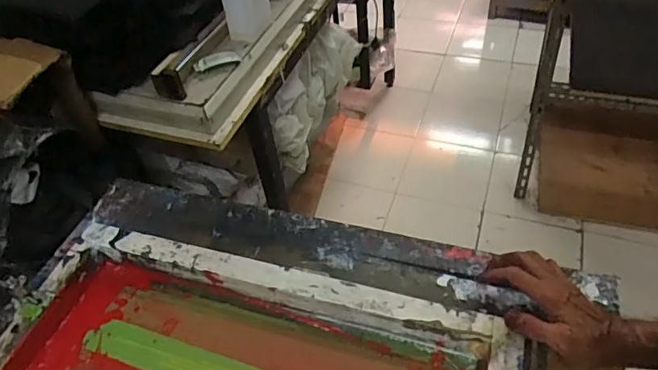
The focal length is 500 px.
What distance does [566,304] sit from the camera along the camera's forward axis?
0.53 meters

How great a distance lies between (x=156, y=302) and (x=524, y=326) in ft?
1.40

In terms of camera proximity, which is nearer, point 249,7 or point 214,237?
point 214,237

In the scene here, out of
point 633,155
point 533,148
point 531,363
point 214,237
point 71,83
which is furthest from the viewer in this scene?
point 633,155

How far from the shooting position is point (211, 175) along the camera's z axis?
1.40m

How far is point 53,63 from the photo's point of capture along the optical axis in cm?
84.2

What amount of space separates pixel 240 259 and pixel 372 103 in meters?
1.48

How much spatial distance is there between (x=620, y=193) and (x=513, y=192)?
0.32 metres

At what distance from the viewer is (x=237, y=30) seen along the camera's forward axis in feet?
3.39

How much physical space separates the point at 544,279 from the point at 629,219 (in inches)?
49.00

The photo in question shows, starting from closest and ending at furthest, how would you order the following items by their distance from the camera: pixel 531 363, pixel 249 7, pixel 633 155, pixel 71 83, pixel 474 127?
pixel 531 363
pixel 71 83
pixel 249 7
pixel 633 155
pixel 474 127

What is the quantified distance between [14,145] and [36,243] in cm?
17.4

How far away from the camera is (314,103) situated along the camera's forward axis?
1351mm

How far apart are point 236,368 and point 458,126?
1.57m

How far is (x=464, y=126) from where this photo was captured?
195.9cm

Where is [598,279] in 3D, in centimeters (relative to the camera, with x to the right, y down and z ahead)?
(31.8, 11.1, 60.7)

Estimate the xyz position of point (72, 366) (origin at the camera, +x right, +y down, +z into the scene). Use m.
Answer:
(-0.294, 0.207, 0.584)

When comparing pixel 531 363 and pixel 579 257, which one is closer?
pixel 531 363

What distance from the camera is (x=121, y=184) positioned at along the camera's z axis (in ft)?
2.52

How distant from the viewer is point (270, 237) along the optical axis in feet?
2.27

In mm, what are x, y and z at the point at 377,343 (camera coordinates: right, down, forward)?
(55, 178, 581)

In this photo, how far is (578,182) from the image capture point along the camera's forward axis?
5.516ft

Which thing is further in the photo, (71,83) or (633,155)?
(633,155)
